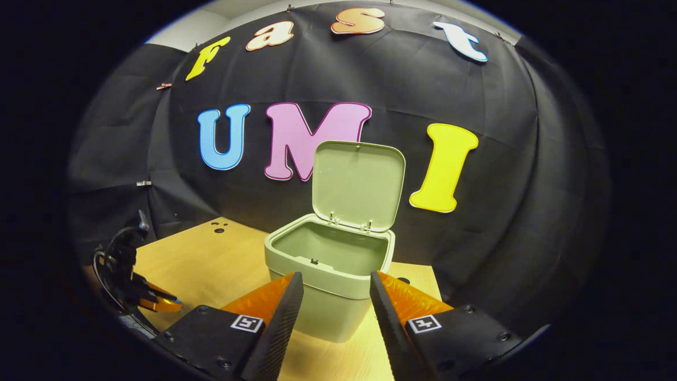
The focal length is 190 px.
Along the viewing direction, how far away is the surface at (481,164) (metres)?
Looks like 0.426 metres.
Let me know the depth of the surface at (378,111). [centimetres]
That's 45.9 centimetres.
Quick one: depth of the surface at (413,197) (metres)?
It's roughly 0.524 metres from the lens.
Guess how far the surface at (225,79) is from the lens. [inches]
19.8 inches from the camera.
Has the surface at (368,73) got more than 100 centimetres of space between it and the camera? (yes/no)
No
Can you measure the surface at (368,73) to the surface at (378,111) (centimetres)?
Close to 14.1 centimetres.
